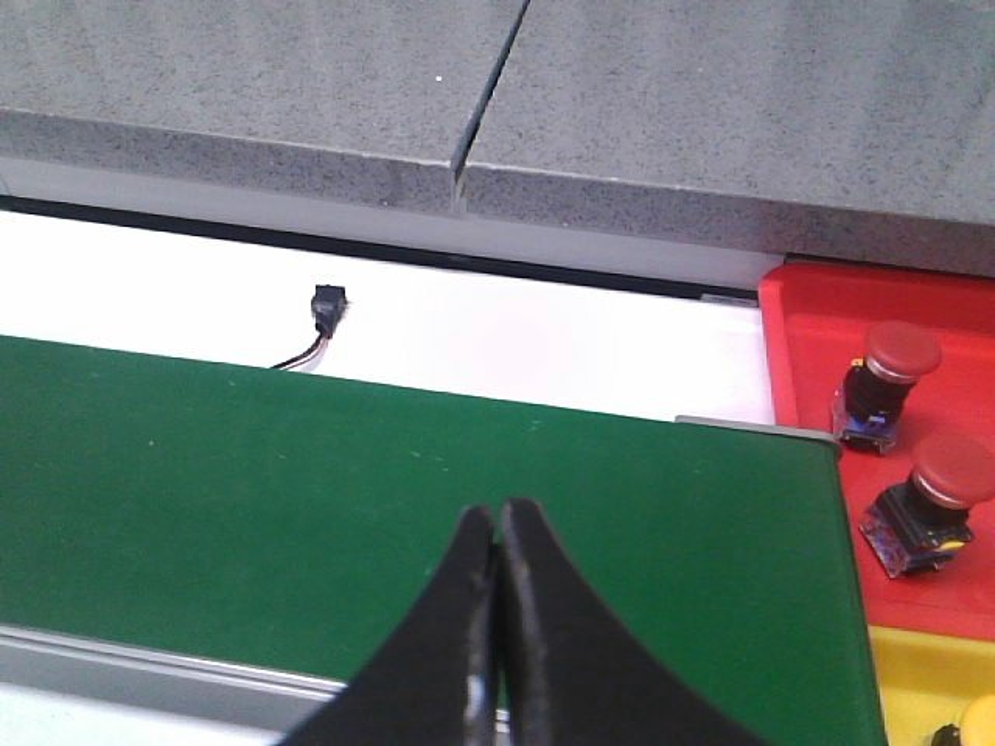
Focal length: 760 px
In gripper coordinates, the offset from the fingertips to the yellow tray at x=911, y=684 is 19 centimeters right, 20 centimeters down and 18 centimeters forward.
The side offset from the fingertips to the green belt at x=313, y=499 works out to 9 centimeters left.
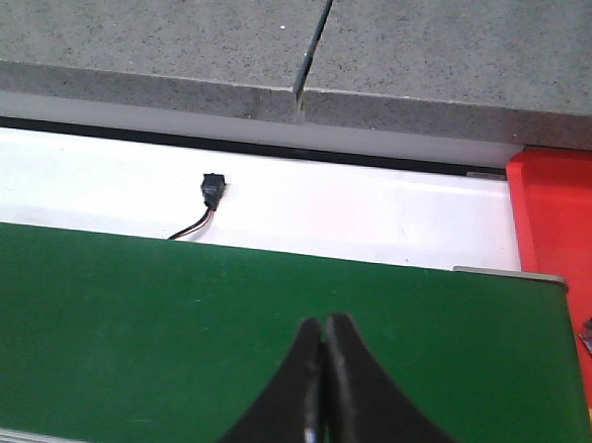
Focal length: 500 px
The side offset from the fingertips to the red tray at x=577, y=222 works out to 24 centimeters right.
